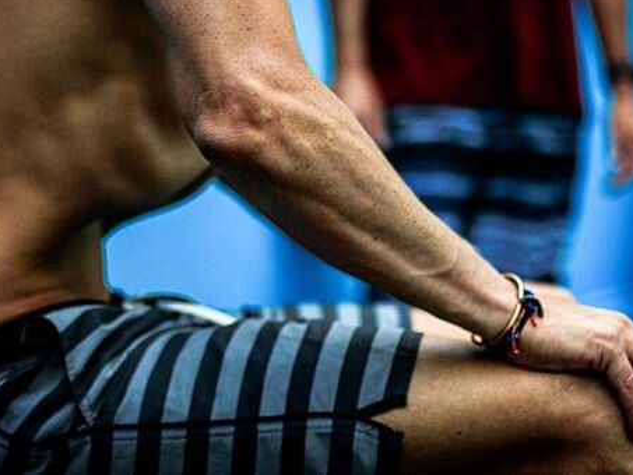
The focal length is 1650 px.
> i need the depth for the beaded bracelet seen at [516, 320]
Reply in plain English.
Estimated at 1.30 metres.
